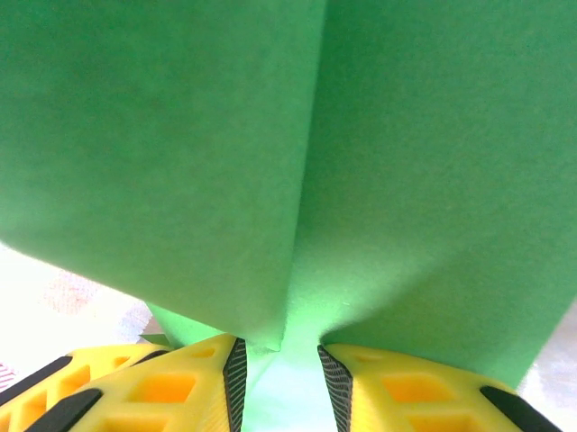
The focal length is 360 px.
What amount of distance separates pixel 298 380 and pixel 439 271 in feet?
0.190

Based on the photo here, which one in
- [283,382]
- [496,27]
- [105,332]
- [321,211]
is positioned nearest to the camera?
[496,27]

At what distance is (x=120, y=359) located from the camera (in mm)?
106

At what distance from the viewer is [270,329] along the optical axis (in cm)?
8.4

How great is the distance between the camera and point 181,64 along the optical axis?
0.049 metres

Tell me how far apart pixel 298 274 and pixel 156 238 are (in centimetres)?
2.9

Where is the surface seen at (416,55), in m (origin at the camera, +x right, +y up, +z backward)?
(0.016, 0.020, -0.043)

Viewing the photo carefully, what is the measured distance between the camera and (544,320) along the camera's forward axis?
5.8 centimetres

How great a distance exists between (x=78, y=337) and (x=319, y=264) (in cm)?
16.7

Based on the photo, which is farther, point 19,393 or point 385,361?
point 19,393

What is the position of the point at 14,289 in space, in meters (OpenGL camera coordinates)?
(-0.126, -0.034, -0.164)

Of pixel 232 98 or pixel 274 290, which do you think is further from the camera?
pixel 274 290

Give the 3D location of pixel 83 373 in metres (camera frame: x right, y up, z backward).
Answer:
(-0.062, -0.049, -0.109)

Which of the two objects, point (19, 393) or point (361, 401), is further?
point (19, 393)

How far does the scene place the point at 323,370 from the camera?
0.083 m

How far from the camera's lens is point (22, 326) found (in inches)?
8.74

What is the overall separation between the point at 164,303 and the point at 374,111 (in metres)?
0.063

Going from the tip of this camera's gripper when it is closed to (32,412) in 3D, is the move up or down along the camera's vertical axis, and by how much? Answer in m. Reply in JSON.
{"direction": "down", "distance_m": 0.024}

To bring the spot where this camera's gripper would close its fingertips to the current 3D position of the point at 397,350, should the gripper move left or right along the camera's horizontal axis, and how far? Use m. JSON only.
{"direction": "right", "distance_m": 0.022}

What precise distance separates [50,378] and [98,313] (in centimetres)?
2.9

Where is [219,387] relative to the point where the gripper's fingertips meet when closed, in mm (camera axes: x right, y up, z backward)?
(-14, 3, 26)

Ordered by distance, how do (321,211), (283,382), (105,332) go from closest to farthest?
(321,211)
(283,382)
(105,332)

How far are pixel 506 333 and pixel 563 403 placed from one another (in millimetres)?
16

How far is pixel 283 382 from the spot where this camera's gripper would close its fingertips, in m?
0.016

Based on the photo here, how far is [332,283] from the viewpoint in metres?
0.069

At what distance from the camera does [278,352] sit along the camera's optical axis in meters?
0.092

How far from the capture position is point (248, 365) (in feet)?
0.330
